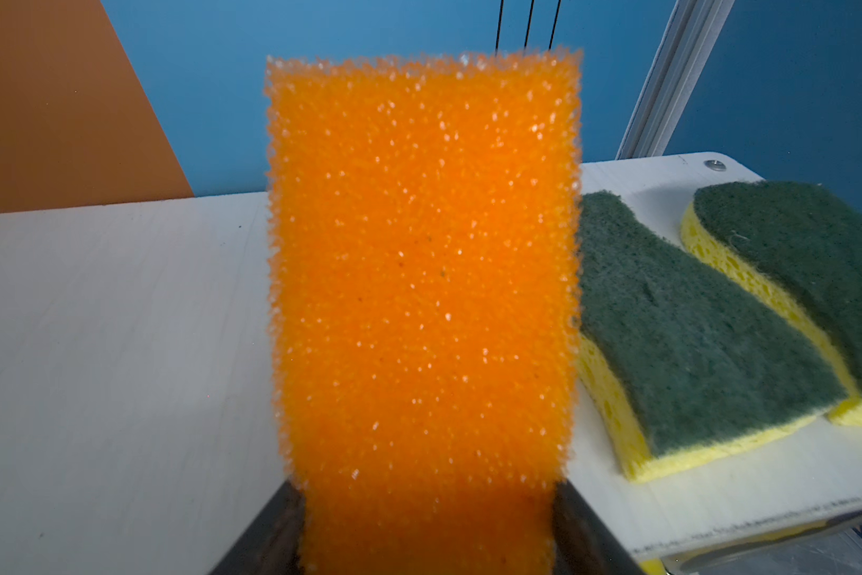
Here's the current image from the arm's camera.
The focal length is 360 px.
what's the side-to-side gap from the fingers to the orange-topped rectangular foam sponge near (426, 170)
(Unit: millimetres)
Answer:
Right by 1 mm
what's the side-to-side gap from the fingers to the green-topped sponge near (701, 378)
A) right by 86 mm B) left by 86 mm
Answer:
A
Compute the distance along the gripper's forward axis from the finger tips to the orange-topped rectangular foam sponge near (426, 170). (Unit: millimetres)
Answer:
10 mm
